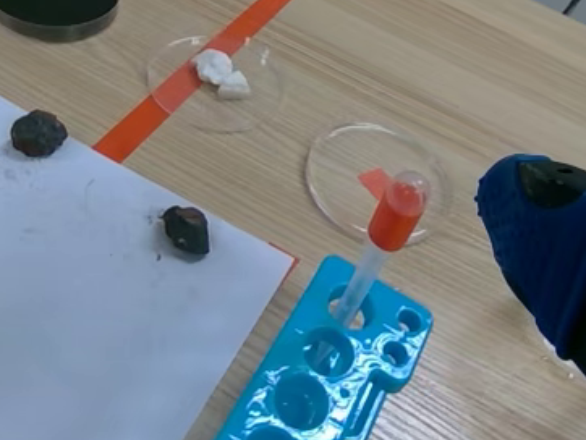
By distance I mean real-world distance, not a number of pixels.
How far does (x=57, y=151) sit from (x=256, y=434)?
196 millimetres

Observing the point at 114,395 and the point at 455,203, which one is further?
the point at 455,203

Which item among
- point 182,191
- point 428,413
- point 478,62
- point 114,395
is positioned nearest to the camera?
point 114,395

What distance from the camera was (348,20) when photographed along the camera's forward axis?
0.488m

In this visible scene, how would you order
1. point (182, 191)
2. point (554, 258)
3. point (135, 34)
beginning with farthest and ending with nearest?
point (135, 34), point (182, 191), point (554, 258)

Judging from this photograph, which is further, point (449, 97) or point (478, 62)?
point (478, 62)

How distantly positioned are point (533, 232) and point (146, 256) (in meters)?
0.254

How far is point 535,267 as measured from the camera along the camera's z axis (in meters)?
0.102

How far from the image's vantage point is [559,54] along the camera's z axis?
52.5 centimetres

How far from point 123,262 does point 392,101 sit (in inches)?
8.78

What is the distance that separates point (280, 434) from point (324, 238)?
128 millimetres

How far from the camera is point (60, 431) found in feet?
0.892

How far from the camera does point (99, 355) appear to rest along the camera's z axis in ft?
0.964

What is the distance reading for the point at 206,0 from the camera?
18.30 inches

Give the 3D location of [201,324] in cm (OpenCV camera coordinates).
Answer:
(-4.4, 5.0, 31.3)

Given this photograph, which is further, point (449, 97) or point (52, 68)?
point (449, 97)

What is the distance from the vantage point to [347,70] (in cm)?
45.2

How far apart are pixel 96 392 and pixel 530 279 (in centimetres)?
22.9

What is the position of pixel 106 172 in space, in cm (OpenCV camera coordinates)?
(-10.5, -2.7, 35.3)

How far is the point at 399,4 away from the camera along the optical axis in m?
0.518

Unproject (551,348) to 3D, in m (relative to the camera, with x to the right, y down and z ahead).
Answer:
(0.140, 0.069, 0.350)

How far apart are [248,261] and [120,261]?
6.6cm

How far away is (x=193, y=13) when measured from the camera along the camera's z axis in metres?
0.452
